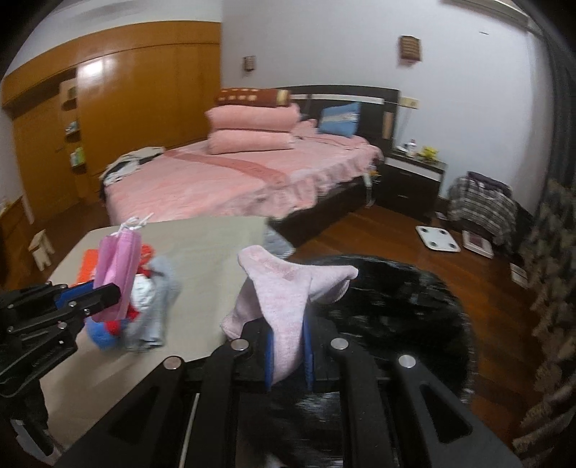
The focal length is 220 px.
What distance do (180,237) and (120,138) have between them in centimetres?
302.2

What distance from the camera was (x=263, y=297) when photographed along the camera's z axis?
0.11 metres

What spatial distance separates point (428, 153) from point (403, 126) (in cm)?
36.7

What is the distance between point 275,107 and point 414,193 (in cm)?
120.4

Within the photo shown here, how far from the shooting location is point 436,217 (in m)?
1.60

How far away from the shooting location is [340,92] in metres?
1.77

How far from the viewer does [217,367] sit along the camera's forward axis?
6.4cm

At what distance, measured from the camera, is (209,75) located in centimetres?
263.0

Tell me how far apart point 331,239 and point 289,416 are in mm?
1243

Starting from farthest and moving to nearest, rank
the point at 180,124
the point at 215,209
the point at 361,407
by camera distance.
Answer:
the point at 180,124, the point at 215,209, the point at 361,407

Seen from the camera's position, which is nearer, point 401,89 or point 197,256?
point 197,256

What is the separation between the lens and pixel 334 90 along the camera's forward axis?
1814mm

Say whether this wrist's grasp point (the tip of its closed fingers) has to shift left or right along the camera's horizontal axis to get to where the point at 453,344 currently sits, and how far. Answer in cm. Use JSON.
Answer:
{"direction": "right", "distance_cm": 23.1}

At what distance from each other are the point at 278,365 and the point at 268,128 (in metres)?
1.50

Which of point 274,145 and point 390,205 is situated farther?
point 390,205

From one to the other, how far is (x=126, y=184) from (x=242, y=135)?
0.81 metres

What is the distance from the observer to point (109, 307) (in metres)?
0.13

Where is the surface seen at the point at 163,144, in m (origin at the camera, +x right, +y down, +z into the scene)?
(-1.882, -1.533, 2.712)

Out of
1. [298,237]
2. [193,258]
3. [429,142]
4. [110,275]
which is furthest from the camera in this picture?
[429,142]

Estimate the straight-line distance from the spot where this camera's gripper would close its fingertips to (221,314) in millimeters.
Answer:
203

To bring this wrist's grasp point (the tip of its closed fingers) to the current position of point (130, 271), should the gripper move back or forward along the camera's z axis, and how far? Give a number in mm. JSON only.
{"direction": "forward", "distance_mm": 26}

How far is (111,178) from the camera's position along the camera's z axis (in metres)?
1.15

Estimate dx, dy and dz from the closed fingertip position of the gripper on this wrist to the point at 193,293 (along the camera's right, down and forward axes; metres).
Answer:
(-0.154, 0.041, 0.200)

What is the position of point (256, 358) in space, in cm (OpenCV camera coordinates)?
(-1.2, 4.2, 7.5)

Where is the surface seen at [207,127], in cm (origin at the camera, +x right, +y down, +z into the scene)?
(-134.4, -195.2, 312.0)

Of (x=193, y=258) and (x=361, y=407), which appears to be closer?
(x=361, y=407)

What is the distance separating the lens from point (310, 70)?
187.9 centimetres
